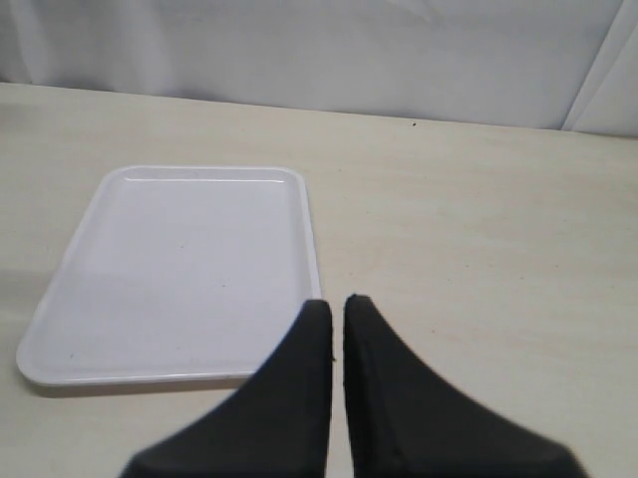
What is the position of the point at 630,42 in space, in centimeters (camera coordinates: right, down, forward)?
(36.6, -20.7, 58.0)

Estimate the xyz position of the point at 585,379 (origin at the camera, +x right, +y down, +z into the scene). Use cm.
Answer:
(18.7, 11.3, 34.7)

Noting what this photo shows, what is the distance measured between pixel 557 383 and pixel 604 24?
44.1 cm

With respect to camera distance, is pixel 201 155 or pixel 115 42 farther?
pixel 115 42

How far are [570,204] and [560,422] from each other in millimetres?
290

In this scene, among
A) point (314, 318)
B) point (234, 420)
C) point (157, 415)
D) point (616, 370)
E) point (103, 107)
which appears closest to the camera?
point (234, 420)

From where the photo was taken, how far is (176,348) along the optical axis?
13.48 inches

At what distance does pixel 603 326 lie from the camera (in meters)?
0.39

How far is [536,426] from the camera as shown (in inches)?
12.38

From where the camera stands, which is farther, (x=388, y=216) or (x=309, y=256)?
(x=388, y=216)

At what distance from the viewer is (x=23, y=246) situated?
0.42 m

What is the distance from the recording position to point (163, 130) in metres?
0.61

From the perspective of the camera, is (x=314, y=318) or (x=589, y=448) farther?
(x=589, y=448)

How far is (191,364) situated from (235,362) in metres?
0.03

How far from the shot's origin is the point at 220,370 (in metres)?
0.32

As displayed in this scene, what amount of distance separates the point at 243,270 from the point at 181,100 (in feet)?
1.23

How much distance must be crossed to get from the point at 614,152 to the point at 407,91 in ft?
0.93

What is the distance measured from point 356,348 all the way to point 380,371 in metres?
0.01

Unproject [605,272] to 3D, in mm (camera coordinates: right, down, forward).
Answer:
(258, 48, 445)

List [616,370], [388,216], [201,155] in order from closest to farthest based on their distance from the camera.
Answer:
[616,370] < [388,216] < [201,155]

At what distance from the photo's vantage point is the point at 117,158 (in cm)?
54.7

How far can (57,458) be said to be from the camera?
276mm

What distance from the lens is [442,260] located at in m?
0.44
